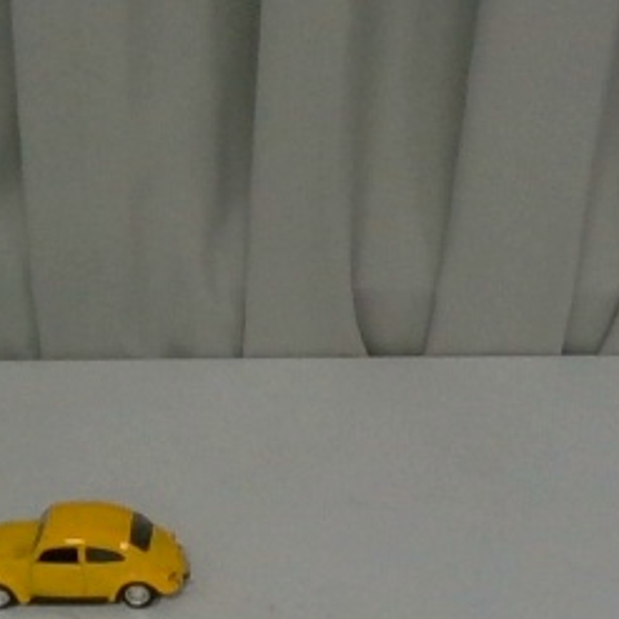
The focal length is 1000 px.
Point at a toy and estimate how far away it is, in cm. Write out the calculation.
Location: (91, 550)
Endpoints: (77, 502), (77, 600)
Apparent size = 600 - 502 = 98 px
True size ~ 4.6 cm
Depth = focal length * true size / apparent size = 1000 * 4.6 / 98 = 46.9 cm
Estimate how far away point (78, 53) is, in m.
0.547
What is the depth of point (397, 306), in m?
0.669
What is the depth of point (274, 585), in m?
0.501
